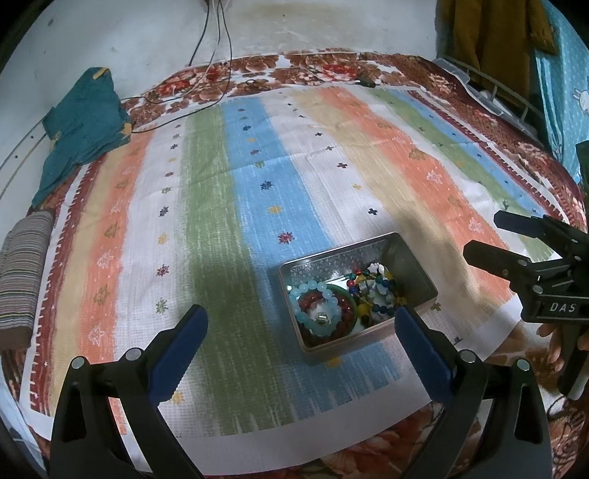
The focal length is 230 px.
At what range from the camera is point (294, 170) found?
0.406 m

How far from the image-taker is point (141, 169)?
1.449 ft

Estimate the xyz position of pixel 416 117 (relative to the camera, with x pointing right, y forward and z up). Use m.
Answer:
(0.377, 0.577, 0.384)

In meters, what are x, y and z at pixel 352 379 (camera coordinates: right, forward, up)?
(0.059, 0.201, -0.143)

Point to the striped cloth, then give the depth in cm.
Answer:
(259, 164), 42.1 cm

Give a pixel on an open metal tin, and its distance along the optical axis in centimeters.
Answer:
[419, 272], 21.7 centimeters

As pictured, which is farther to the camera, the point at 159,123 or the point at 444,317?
the point at 159,123

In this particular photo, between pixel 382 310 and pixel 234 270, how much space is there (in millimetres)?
189

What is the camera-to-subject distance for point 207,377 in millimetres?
207

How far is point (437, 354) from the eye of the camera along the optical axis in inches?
2.54

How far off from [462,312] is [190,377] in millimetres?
336

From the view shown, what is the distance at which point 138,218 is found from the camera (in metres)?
0.351

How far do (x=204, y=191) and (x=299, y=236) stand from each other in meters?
0.194

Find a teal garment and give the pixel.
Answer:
(82, 123)

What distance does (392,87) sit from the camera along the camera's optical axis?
2.387ft

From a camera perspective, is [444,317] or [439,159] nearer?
[444,317]

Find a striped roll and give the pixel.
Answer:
(18,270)

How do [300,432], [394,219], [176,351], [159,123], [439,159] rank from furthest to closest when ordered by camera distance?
[159,123] → [439,159] → [394,219] → [300,432] → [176,351]

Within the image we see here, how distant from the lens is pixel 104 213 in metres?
0.367

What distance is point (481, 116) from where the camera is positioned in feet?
2.127

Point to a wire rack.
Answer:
[504, 97]

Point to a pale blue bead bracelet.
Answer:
[316,298]

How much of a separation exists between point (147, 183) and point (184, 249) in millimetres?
223
